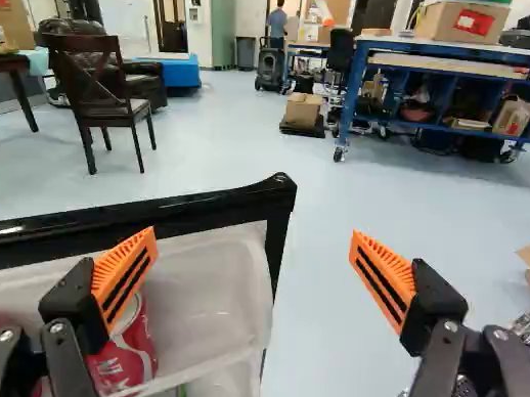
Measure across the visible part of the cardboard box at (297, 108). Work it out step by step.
Real size ≈ 38.1 cm
Edges: (286, 106), (318, 113)
Size in pixels = √((318 − 286)² + (113 − 106)²) = 33 px
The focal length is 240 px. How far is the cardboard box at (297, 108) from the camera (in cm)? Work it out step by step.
Distance = focal length × real size ÷ size in pixels = 240 × 38.1 ÷ 33 = 277.1 cm
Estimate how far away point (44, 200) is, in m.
1.509
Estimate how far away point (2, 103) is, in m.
2.851
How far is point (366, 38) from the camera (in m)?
1.826
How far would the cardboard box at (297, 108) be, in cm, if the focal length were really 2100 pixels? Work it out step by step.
Distance = focal length × real size ÷ size in pixels = 2100 × 38.1 ÷ 33 = 2424.5 cm
